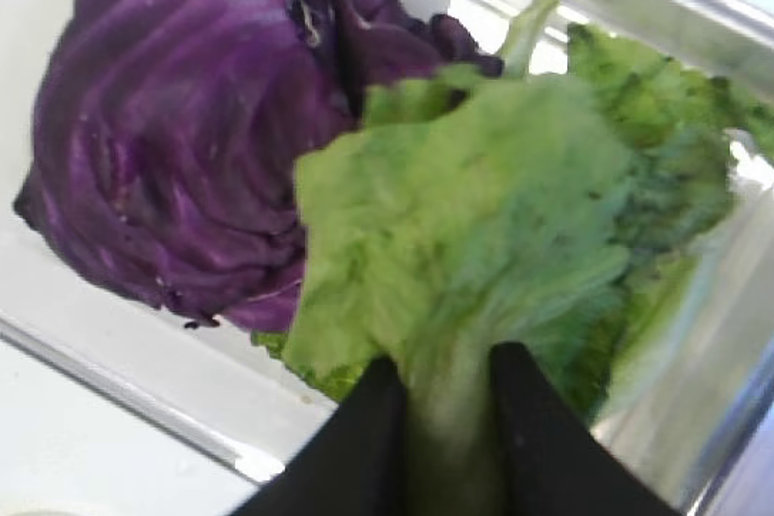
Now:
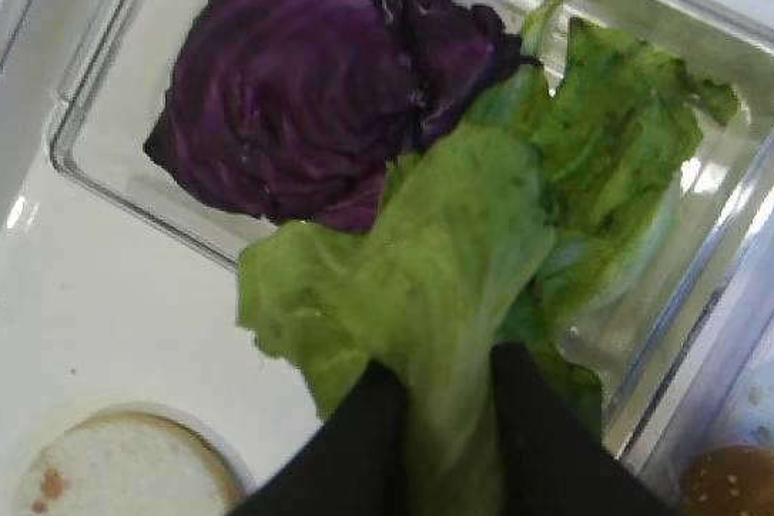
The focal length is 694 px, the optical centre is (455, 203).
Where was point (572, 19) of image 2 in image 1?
[571, 26]
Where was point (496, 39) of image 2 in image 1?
[466, 63]
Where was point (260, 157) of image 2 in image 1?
[144, 238]
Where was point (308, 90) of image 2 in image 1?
[204, 146]
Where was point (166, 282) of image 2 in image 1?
[66, 362]
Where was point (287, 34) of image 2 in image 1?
[172, 67]
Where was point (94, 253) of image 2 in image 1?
out of view
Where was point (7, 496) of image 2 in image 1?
out of view
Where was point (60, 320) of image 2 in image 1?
out of view
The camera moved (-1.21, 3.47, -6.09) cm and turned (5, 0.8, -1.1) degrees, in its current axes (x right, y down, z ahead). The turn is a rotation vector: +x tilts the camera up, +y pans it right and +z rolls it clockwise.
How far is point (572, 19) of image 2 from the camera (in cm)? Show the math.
Match in image 1: (571, 26)
Lens distortion: small
Corrected for the turn = (571, 26) rotated by (-5, -0.8, 1.1) degrees = (562, 92)
Disparity in y = 92 − 19 = 73 px
Pixels from centre = 92 − 203 = -111 px
Depth = (focal length × move down − pixels from centre × move ahead) ÷ disparity = (694 × 3.47 − (-111) × (-6.09)) ÷ 73 = (2408.18 − 675.99) ÷ 73 = 1732.19 ÷ 73 = 23.7 cm
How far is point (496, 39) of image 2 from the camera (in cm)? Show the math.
Match in image 1: (466, 63)
Lens distortion: small
Corrected for the turn = (466, 63) rotated by (-5, -0.8, 1.1) degrees = (458, 125)
Disparity in y = 125 − 39 = 86 px
Pixels from centre = 125 − 203 = -78 px
Depth = (focal length × move down − pixels from centre × move ahead) ÷ disparity = (694 × 3.47 − (-78) × (-6.09)) ÷ 86 = (2408.18 − 475.02) ÷ 86 = 1933.16 ÷ 86 = 22.5 cm
